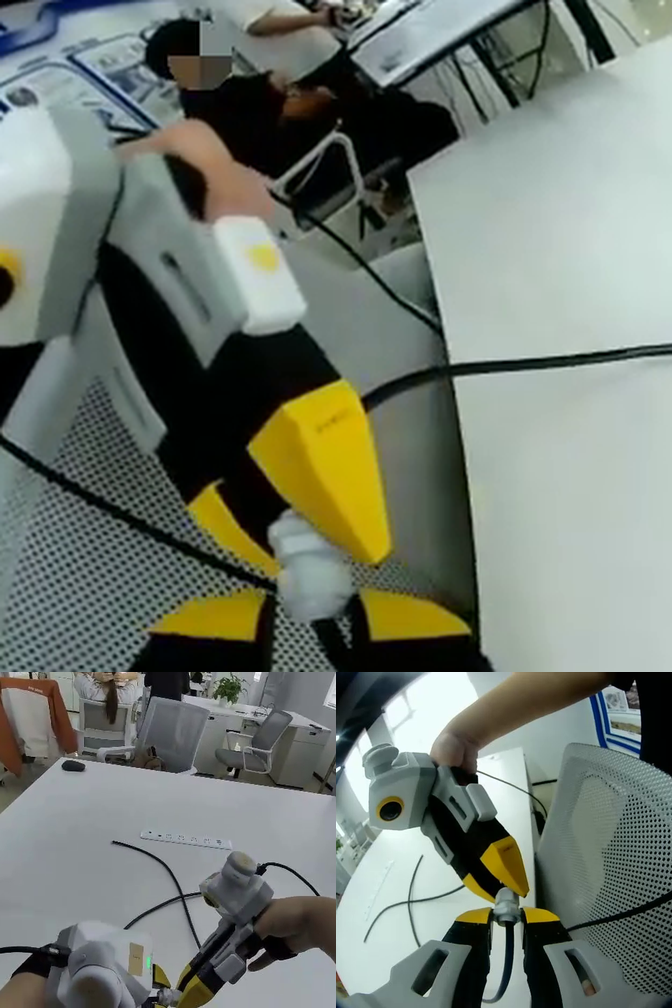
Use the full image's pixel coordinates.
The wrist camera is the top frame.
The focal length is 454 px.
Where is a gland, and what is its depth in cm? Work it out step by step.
Location: (313, 576)
Opposite edges: (280, 569), (346, 558)
Size in the image = √((346 − 280)² + (569 − 558)²) = 67 px
Physical size ≈ 1.7 cm
Distance = focal length × physical size / size in the image = 454 × 1.7 / 67 = 11.5 cm
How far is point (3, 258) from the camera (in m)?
0.10
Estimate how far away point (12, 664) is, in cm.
13.6
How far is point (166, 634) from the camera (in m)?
0.08
